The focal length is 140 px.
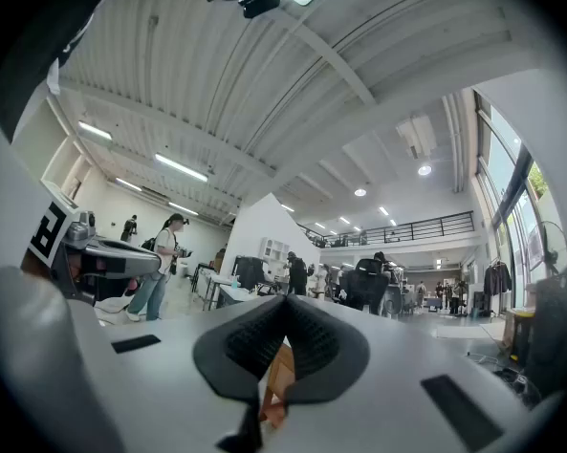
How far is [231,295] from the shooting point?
1.647 meters

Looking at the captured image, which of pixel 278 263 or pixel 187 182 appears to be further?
pixel 278 263

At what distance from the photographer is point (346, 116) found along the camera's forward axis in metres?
1.447

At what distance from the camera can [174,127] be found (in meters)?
1.830

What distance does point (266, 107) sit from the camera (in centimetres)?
160.0

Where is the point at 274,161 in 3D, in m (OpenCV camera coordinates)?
(-0.164, -1.229, 2.577)

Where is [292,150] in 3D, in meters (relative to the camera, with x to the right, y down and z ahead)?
(0.141, -1.274, 2.259)

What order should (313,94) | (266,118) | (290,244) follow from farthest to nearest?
(290,244), (266,118), (313,94)

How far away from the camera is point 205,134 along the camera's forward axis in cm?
210.6

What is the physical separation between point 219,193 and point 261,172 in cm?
213.8

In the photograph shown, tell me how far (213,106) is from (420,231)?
8258mm

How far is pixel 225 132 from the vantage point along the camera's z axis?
2093mm

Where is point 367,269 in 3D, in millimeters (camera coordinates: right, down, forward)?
(1002, 510, 1549)

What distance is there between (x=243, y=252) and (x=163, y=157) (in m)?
3.166

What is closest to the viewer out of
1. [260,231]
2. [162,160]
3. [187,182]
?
[162,160]

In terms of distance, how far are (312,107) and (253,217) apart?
141.62 inches

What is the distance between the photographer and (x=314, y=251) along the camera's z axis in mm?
7114

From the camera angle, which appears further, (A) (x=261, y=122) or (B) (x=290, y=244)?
(B) (x=290, y=244)

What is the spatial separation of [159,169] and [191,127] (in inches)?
94.53

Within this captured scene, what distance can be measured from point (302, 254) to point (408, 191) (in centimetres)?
615.8

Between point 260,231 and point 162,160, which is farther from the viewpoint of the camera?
point 260,231

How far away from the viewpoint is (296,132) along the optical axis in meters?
1.907

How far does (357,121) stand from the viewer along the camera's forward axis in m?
1.376
